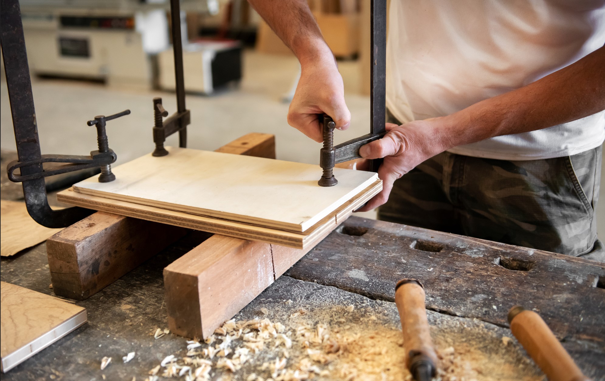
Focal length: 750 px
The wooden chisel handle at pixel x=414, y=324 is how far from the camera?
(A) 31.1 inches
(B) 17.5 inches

A

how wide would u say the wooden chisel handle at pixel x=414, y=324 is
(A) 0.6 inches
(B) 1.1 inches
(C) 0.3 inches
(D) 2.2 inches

B

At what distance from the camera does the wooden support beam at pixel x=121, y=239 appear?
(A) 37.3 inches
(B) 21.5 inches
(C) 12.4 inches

A

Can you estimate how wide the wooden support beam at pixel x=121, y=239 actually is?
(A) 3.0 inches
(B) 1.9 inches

A

